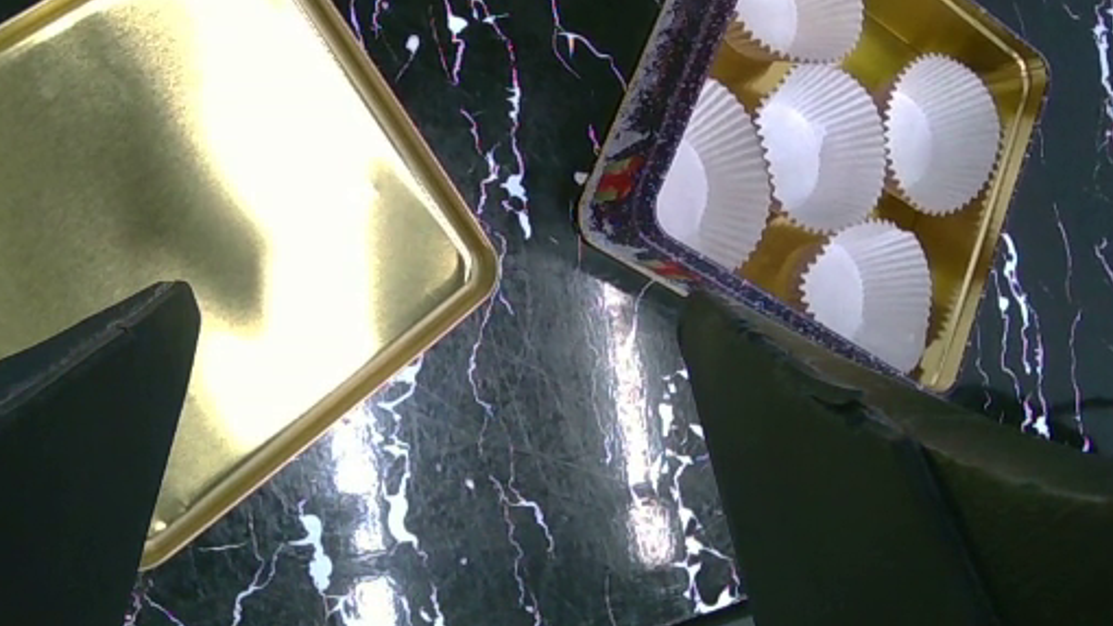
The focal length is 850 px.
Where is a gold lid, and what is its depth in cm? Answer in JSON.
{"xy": [140, 217], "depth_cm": 29.8}
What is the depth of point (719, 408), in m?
0.13
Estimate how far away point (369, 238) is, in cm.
32.6
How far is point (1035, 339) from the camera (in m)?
0.45
